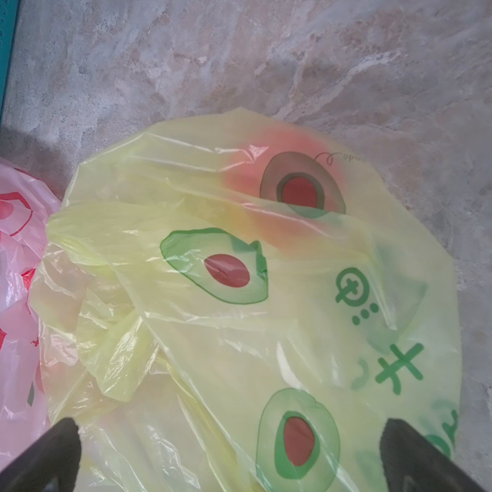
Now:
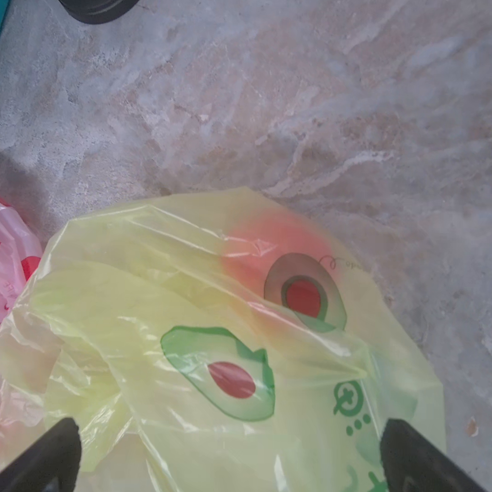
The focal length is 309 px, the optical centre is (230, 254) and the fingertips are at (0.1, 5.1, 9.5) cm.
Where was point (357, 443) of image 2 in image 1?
[366, 333]
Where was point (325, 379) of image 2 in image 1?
[323, 266]
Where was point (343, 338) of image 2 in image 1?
[339, 222]
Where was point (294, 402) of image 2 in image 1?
[290, 286]
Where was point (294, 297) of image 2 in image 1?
[290, 194]
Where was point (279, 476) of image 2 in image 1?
[282, 362]
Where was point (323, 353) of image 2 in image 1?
[318, 240]
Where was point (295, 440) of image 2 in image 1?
[293, 322]
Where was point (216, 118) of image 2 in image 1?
[214, 57]
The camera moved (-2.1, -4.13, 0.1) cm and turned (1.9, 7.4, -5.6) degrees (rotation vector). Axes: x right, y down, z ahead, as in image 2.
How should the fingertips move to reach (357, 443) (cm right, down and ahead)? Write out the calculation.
Match in image 1: (366, 333)
Lens distortion: small, but non-square pixels can throw off triangulation
Depth by eye ≈ 14.0 cm
Right of the camera ≈ 5.8 cm
Down from the camera ≈ 8.0 cm
From the fingertips = (right, down, depth) - fingertips = (5.8, 8.0, 14.0) - (0.1, 5.1, 9.5) = (5.7, 2.9, 4.5) cm
Between the fingers? no
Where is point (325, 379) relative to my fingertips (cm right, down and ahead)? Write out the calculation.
Match in image 1: (323, 266)
Lens distortion: small
Without the rotation = (323, 266) rotated by (-1.9, -7.4, 5.6) degrees = (279, 283)
Parallax in y = 283 - 379 = -96 px
Pixels from centre = 283 - 254 = 29 px
Depth = (focal length * move down - pixels from centre * move ahead) / parallax = (309 * (-4.13) - 29 * 0.1) / (-96) = (-1276.17 - 2.9) / (-96) = -1279.07 / (-96) = 13.3 cm
Right of the camera ≈ 4.1 cm
Down from the camera ≈ 5.0 cm
From the fingertips = (right, down, depth) - fingertips = (4.1, 5.0, 13.3) - (0.1, 5.1, 9.5) = (4.0, -0.1, 3.8) cm
Between the fingers? no
